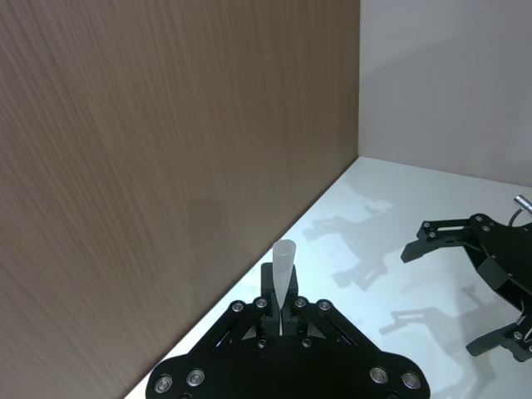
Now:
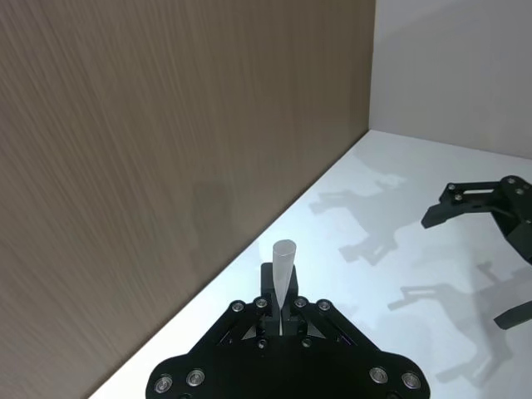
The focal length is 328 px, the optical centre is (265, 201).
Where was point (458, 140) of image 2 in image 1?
[442, 166]
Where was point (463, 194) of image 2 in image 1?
[437, 231]
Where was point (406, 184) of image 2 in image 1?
[395, 210]
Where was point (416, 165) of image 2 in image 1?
[403, 191]
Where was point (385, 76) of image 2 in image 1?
[372, 107]
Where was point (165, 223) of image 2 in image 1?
[167, 256]
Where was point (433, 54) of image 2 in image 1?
[415, 88]
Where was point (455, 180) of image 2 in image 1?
[440, 206]
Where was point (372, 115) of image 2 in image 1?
[361, 143]
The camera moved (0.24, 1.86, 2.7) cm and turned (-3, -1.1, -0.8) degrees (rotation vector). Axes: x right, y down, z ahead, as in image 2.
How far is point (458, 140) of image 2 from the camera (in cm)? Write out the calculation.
Same point in image 1: (442, 166)
Lens distortion: small
Without the rotation = (442, 166) rotated by (3, 1.1, 0.8) degrees = (452, 151)
Shift in y = 151 − 140 = 11 px
Pixels from centre = 151 − 201 = -50 px
Depth = (focal length × move down − pixels from centre × move ahead) / shift = (328 × 1.86 − (-50) × 2.7) / 11 = (610.08 − (-135)) / 11 = 745.08 / 11 = 67.7 cm
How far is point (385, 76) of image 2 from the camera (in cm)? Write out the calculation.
Same point in image 1: (372, 107)
Lens distortion: small
Without the rotation = (372, 107) rotated by (3, 1.1, 0.8) degrees = (382, 89)
Shift in y = 89 − 76 = 13 px
Pixels from centre = 89 − 201 = -112 px
Depth = (focal length × move down − pixels from centre × move ahead) / shift = (328 × 1.86 − (-112) × 2.7) / 13 = (610.08 − (-302.4)) / 13 = 912.48 / 13 = 70.2 cm
